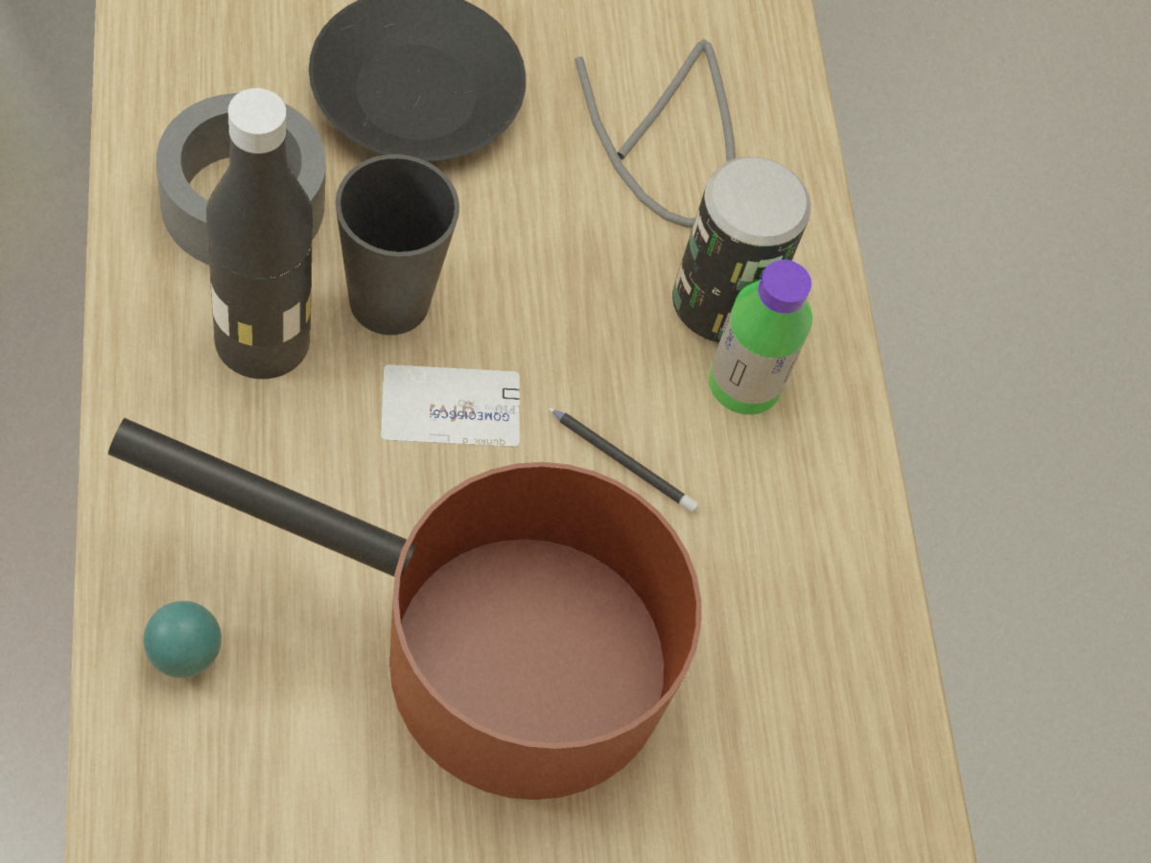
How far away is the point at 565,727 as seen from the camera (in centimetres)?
111.0

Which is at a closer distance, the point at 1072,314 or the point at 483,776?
the point at 483,776

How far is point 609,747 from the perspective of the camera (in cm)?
103.0

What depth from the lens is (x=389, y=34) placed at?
1332mm

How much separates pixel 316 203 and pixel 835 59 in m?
1.14

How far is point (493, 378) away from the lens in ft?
4.00

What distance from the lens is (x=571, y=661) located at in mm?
1130

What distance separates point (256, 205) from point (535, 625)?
295 mm

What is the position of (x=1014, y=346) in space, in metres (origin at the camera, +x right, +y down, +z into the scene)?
(0.471, -0.091, 2.057)

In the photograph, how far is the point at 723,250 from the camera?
1.17m

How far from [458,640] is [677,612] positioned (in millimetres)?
131

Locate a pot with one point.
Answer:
(503, 611)

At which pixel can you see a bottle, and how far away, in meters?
(260, 245), 1.073 meters

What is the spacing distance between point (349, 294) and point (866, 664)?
15.52 inches

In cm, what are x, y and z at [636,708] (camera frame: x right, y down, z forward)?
(3.6, 16.2, 112.1)

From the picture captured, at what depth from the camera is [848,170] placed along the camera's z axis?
214.2 cm

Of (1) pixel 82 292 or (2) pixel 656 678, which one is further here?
(1) pixel 82 292

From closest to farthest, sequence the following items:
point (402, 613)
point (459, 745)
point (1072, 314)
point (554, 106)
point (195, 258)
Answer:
point (459, 745) → point (402, 613) → point (195, 258) → point (554, 106) → point (1072, 314)

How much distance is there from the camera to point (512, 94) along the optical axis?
1305 millimetres
